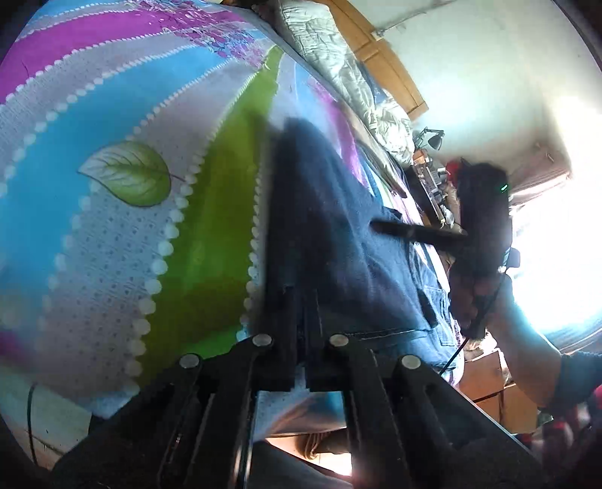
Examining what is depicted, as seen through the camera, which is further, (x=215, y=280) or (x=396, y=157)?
(x=396, y=157)

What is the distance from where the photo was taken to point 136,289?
7.6cm

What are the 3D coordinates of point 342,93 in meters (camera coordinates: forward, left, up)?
(1.077, -0.253, 0.830)

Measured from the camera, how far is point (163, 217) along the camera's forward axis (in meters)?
0.10

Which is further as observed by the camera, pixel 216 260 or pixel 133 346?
pixel 216 260

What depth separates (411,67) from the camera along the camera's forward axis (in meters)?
1.38

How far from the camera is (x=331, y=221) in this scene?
0.18m

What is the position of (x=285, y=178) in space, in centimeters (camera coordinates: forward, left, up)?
(18.4, 1.0, 5.3)

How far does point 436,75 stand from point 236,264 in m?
2.37

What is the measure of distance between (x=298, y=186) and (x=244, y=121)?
83mm

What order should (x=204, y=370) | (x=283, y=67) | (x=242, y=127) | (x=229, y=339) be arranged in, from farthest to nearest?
(x=283, y=67), (x=242, y=127), (x=229, y=339), (x=204, y=370)

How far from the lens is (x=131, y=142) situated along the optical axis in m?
0.09

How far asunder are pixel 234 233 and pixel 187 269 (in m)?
0.04

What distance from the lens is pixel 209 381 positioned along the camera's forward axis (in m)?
0.06

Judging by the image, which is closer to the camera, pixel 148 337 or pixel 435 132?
pixel 148 337

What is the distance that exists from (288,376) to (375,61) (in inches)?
81.84

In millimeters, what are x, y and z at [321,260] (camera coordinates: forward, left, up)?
(162, -17, -12)

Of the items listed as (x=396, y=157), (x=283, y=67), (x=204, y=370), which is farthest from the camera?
(x=396, y=157)

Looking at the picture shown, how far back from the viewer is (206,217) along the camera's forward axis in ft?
0.39

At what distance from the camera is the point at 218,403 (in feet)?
0.17

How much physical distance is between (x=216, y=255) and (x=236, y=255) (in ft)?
0.04

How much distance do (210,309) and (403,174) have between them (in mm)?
1564

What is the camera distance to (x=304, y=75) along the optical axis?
0.60m
